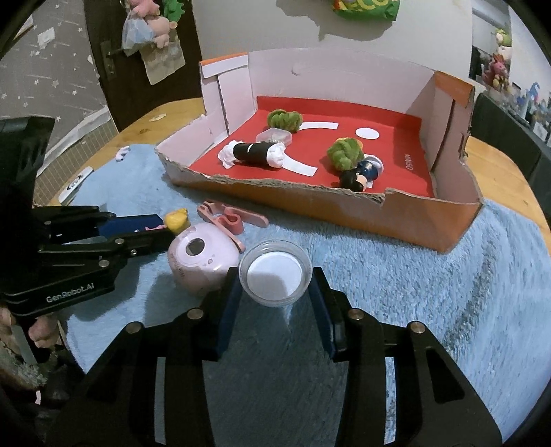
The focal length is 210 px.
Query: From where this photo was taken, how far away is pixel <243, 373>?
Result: 96 millimeters.
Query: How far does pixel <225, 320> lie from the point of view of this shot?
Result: 79 millimeters.
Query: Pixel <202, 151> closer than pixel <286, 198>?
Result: Nope.
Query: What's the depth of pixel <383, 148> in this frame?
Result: 220 millimeters.
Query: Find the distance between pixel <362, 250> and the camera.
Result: 140 millimeters.
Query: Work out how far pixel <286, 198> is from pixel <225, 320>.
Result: 84 millimeters.
